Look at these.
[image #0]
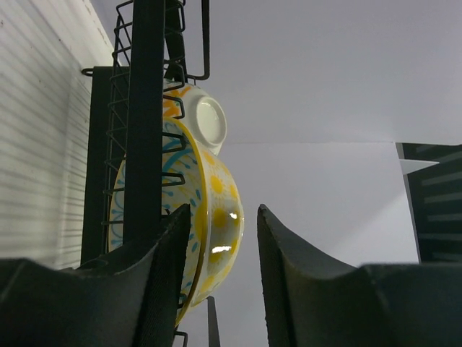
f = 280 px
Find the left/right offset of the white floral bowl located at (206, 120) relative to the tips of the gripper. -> left: 0.022 meters
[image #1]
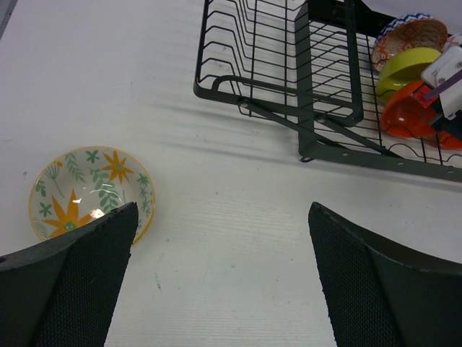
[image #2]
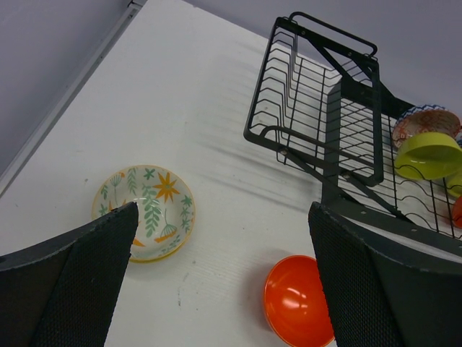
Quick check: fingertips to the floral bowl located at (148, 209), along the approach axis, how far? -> 0.143 meters
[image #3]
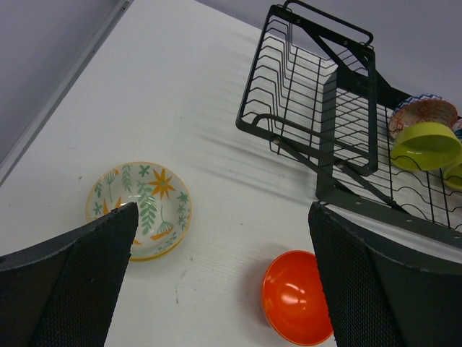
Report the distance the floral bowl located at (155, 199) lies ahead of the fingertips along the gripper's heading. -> 0.154 meters
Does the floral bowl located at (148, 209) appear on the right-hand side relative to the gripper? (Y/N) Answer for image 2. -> N
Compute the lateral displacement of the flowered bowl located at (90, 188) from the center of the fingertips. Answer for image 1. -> left: 0.166 meters
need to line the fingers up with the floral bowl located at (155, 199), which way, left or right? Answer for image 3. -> left
